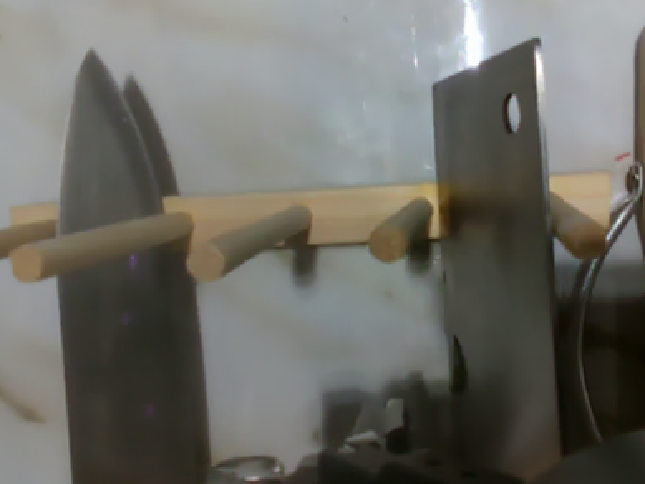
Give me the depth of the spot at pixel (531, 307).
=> 0.186 metres
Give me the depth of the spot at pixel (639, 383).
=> 0.263 metres
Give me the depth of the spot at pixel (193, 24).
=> 0.282 metres
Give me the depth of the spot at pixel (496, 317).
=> 0.212 metres
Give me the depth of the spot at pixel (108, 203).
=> 0.257 metres
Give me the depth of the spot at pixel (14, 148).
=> 0.300 metres
